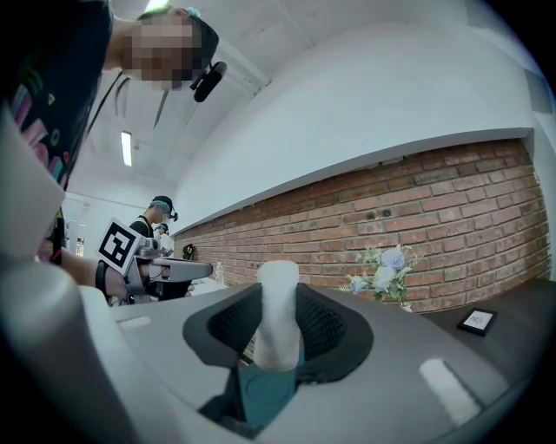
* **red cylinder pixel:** no red cylinder in this image
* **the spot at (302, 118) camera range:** 64.0 centimetres
